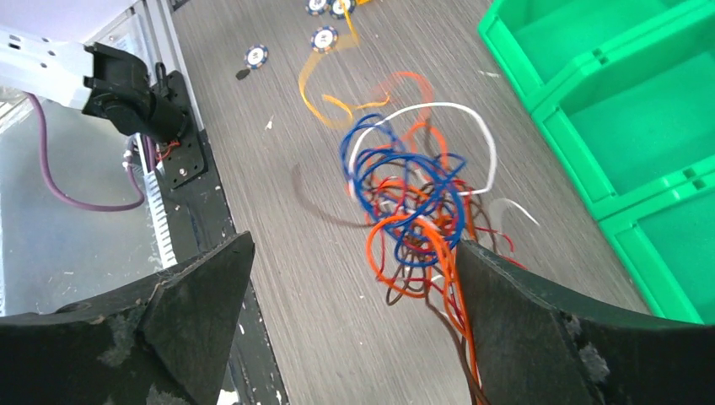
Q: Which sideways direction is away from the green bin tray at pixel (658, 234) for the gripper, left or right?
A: Left
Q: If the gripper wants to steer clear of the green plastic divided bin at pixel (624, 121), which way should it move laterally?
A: Left
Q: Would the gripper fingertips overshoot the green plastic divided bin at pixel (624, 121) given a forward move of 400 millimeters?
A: Yes
